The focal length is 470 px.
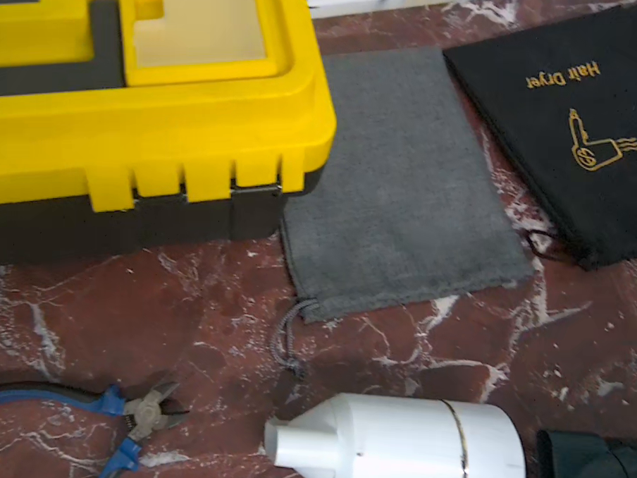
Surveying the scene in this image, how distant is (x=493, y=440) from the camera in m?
0.316

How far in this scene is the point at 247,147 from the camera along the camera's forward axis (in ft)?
0.824

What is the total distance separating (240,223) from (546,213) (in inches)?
11.39

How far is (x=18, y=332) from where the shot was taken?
33.1cm

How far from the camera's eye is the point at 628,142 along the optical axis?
1.714ft

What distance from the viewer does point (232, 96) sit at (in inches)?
9.24

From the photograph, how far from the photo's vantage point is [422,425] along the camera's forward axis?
1.018 ft

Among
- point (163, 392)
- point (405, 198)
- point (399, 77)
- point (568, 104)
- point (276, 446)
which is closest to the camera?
point (276, 446)

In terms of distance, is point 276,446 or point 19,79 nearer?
point 19,79

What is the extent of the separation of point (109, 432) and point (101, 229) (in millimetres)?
137

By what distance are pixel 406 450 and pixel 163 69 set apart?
250 millimetres

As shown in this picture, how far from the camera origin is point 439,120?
1.578 ft

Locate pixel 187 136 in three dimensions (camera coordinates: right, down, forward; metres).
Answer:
(-0.069, -0.050, 0.238)

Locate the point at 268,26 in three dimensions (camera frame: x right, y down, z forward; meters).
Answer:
(-0.029, -0.110, 0.262)

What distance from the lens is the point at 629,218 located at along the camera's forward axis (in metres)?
0.479

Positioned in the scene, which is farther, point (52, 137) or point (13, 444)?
point (13, 444)

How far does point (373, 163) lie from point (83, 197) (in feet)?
0.916

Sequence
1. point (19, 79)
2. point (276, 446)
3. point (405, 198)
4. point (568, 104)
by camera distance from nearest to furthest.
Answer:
1. point (19, 79)
2. point (276, 446)
3. point (405, 198)
4. point (568, 104)

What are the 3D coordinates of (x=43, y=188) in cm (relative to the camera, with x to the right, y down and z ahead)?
(-14.6, -2.5, 23.3)

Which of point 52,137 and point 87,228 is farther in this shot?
point 87,228

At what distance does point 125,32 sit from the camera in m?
0.237

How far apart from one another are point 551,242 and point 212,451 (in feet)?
1.129

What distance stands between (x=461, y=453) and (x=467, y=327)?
128 millimetres
